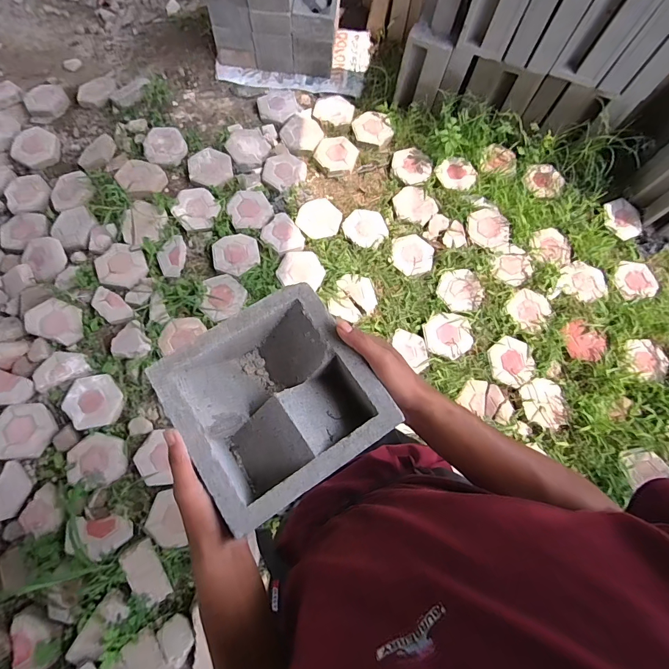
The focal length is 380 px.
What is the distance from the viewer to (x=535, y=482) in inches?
15.52

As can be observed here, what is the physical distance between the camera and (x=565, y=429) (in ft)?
4.960

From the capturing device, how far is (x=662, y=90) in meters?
1.479

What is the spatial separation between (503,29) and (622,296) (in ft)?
4.013

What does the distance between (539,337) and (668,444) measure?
25.50 inches

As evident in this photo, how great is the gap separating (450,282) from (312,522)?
1.385 m

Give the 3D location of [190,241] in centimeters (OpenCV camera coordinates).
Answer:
(-64.9, -42.0, 169.7)

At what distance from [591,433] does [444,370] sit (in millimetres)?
620

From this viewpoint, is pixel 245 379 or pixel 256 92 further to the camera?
pixel 256 92

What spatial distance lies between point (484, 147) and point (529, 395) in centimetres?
119.3

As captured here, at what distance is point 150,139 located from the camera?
180.3 centimetres

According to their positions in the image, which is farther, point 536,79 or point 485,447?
point 536,79

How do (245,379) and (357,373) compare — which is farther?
(245,379)

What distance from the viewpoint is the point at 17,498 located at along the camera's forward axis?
1350 mm

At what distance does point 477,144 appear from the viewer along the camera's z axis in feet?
5.974

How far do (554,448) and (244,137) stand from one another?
1973 mm

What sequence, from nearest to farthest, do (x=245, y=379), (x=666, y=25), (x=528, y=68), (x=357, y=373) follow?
1. (x=357, y=373)
2. (x=245, y=379)
3. (x=666, y=25)
4. (x=528, y=68)

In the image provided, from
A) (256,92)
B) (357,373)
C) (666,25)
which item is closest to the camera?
(357,373)

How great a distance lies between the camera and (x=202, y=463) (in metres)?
0.369

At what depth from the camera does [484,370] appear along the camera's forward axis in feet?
5.123

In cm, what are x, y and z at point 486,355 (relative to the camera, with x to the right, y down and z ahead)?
(64.1, 8.9, 158.3)

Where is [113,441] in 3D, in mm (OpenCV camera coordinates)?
(-845, 408, 1439)

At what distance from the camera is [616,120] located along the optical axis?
1600 mm
